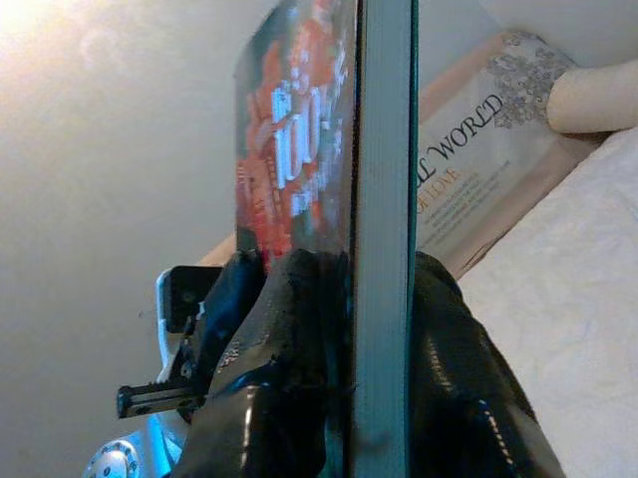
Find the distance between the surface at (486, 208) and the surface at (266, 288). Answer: ~106.7 centimeters
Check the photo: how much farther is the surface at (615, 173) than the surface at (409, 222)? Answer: Something like 77.3 centimeters.
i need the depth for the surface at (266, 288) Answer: Its depth is about 8.2 centimeters.
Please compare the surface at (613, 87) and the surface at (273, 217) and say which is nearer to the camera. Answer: The surface at (273, 217) is closer.
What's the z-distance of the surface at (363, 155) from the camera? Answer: Roughly 7.0 centimeters.
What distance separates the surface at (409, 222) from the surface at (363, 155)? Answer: Somewhere around 1.4 centimeters.
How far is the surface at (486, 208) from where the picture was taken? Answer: The surface at (486, 208) sits about 104.4 centimeters away.
